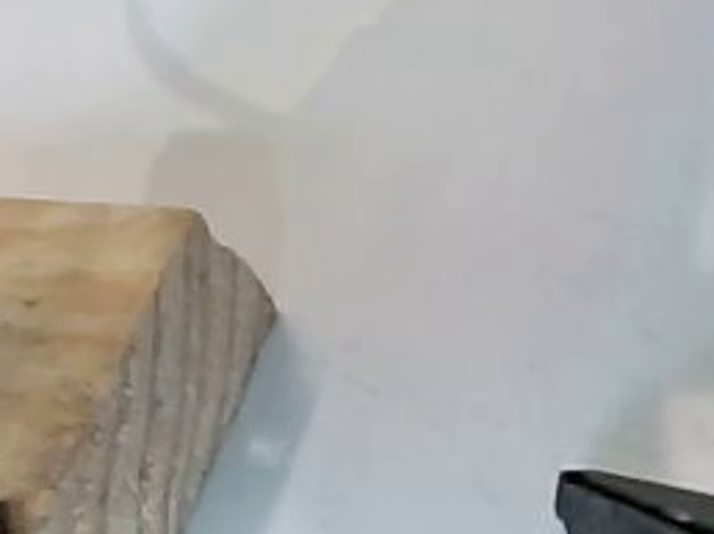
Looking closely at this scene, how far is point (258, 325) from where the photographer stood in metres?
0.139

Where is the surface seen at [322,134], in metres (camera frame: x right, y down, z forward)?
(-0.007, -0.024, 0.164)

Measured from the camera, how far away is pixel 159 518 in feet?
0.384

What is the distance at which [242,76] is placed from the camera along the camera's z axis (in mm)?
181

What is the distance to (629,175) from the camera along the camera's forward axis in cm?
13.9

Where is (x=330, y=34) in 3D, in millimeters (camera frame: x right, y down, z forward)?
(-6, -45, 180)

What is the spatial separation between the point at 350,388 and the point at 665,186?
5.5cm

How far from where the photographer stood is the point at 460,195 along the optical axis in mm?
146

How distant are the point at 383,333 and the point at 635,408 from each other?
3.9 cm

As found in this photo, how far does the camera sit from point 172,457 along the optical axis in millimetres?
120

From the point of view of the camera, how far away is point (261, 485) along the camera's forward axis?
4.88 inches

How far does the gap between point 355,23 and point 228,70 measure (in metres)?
0.027

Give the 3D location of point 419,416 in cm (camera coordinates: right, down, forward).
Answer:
(0.9, 2.2, 12.5)

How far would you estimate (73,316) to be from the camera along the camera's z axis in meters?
0.108

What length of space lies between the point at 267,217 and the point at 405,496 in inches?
2.40

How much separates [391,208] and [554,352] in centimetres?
3.9

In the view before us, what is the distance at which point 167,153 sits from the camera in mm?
174

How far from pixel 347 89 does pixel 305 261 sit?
0.128 feet
